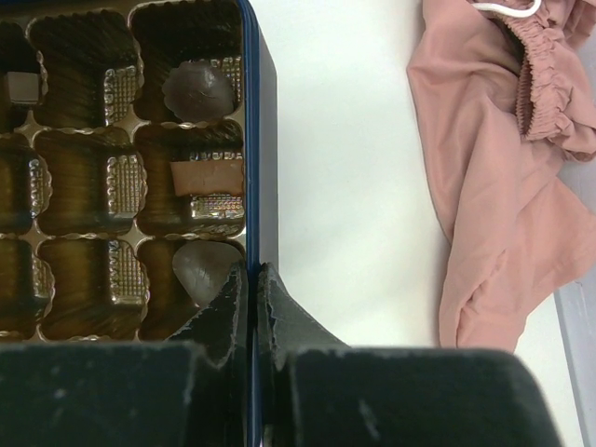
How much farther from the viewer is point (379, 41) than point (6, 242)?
167 mm.
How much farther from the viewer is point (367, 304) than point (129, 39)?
190 mm.
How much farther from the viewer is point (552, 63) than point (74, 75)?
185 mm.
